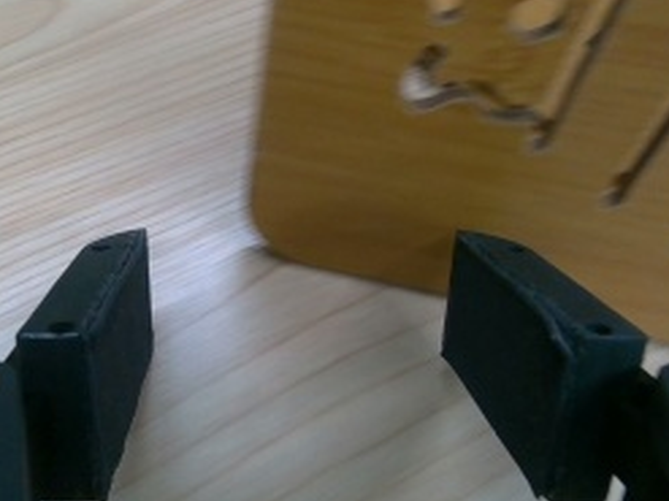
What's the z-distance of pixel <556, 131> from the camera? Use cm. about 9.9 cm
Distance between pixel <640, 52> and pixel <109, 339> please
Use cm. about 8.3 cm
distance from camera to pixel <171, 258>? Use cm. about 11.5 cm
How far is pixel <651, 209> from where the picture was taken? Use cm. about 10.7 cm
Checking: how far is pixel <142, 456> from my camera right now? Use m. about 0.096 m
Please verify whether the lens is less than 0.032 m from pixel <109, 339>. no
